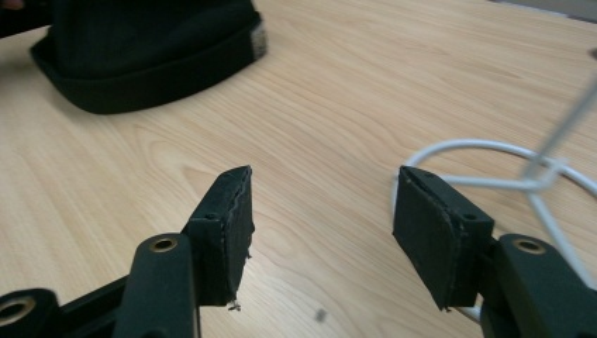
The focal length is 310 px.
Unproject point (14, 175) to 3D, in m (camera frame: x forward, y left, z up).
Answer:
(0.213, 0.198, -0.005)

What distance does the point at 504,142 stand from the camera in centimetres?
22.0

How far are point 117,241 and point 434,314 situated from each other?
0.17 metres

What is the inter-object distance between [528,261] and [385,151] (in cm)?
16.6

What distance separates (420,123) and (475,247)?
0.19 metres

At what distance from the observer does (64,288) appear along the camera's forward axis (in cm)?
15.7

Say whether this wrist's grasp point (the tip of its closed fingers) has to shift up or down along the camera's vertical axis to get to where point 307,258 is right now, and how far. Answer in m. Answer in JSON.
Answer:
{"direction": "down", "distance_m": 0.042}

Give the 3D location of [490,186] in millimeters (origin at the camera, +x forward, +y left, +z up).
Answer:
(189, -119, -11)

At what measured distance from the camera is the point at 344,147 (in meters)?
0.23

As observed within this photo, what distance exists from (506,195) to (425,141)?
0.06 metres

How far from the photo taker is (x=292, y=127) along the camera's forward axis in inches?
9.56

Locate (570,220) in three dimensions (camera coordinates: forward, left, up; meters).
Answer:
(0.179, -0.161, -0.031)

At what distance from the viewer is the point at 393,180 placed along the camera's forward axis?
20.3cm

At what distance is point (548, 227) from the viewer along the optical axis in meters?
0.17

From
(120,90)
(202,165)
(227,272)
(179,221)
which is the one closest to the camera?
(227,272)

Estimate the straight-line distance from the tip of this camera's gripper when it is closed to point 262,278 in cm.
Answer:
7.4

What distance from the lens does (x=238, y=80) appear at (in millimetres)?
292

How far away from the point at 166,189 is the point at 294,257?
98 mm

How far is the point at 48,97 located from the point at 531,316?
363 mm

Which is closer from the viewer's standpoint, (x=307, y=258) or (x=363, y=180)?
(x=307, y=258)

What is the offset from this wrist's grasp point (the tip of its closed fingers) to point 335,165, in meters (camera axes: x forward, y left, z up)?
(0.101, -0.017, 0.009)

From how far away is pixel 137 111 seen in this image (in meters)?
0.26

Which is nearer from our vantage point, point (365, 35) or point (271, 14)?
point (365, 35)

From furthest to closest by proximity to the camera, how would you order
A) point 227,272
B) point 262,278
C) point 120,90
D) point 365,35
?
point 365,35
point 120,90
point 262,278
point 227,272

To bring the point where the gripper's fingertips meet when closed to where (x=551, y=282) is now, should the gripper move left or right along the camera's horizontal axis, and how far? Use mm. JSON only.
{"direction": "right", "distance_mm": 37}

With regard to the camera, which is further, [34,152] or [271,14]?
[271,14]

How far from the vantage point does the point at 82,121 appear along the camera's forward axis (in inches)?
9.99
